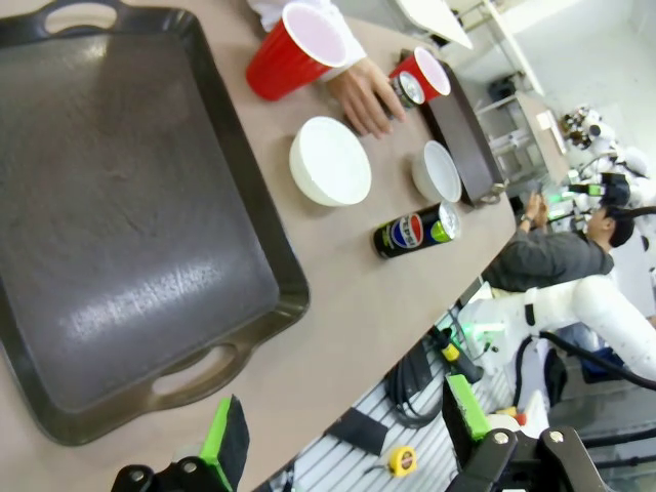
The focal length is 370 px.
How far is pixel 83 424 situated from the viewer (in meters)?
0.22

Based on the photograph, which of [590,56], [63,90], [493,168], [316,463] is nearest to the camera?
[63,90]

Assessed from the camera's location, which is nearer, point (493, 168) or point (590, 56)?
point (493, 168)

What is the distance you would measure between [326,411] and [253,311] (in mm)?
136

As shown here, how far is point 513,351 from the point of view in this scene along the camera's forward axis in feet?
2.88

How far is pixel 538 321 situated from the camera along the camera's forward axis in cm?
80.4

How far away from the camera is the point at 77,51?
27.5 cm

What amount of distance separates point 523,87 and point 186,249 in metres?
5.02

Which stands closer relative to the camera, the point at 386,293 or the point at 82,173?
the point at 82,173

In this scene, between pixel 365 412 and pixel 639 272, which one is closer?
pixel 365 412

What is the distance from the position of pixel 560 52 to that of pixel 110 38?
4635mm

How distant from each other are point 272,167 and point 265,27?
236 mm

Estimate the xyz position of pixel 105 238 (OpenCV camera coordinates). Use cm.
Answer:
(-18.0, -1.3, 27.6)

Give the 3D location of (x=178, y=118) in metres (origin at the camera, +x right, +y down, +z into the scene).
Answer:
(-0.146, -0.141, 0.351)

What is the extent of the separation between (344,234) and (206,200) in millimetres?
188

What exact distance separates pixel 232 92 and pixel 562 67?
180.32 inches

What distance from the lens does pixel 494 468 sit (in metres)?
0.07

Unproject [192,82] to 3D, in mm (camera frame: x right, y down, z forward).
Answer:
(-143, -193, 371)

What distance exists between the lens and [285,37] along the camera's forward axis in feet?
1.14

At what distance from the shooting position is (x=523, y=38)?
130.37 inches

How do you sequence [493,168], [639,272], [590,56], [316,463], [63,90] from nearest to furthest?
[63,90], [316,463], [493,168], [639,272], [590,56]

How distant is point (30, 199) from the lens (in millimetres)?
233

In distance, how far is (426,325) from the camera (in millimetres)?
533
